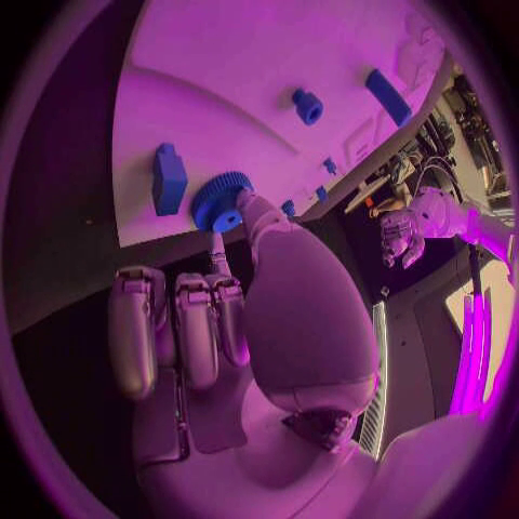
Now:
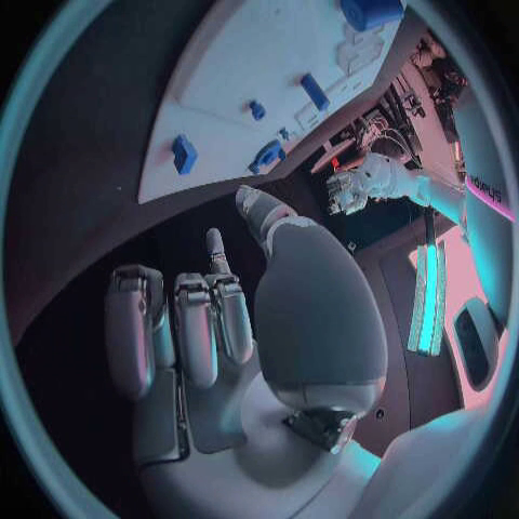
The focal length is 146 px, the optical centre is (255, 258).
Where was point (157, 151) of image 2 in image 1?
[127, 174]
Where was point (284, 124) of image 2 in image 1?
[330, 154]
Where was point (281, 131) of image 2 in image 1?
[326, 162]
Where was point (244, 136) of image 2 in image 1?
[280, 161]
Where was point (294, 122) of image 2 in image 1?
[341, 153]
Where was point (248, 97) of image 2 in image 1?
[287, 81]
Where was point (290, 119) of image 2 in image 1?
[337, 147]
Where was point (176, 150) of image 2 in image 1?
[156, 171]
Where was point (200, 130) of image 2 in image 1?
[202, 138]
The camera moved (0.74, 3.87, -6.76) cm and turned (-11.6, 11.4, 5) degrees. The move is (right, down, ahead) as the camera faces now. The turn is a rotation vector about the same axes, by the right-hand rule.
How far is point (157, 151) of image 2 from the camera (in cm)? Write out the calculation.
Match in image 1: (127, 174)
Lens distortion: too large to triangulate
Estimated depth ~ 10.2 cm
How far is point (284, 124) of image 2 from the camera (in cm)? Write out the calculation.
Match in image 1: (330, 154)
Lens distortion: too large to triangulate
Estimated depth ~ 21.5 cm
